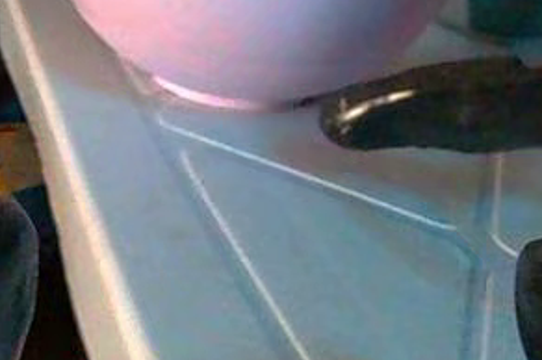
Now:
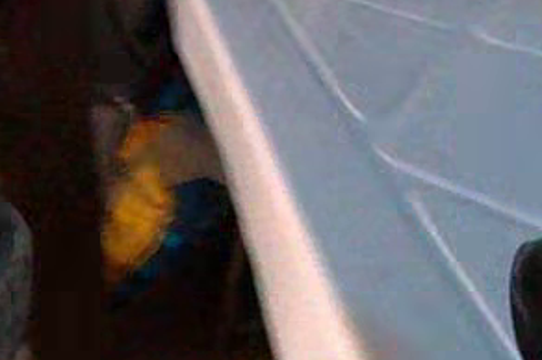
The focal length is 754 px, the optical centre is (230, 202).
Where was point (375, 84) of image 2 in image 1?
hidden
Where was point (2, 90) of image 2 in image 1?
out of view
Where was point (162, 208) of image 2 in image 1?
hidden
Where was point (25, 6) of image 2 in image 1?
out of view
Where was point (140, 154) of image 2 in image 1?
out of view
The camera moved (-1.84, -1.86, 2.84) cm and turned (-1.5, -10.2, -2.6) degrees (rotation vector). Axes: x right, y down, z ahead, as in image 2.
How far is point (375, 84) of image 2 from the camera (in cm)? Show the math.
Match in image 1: hidden, so can't triangulate
Depth ≈ 24.9 cm
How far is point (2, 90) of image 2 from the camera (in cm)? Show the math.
Match in image 1: out of view, so can't triangulate
Depth ≈ 38.0 cm
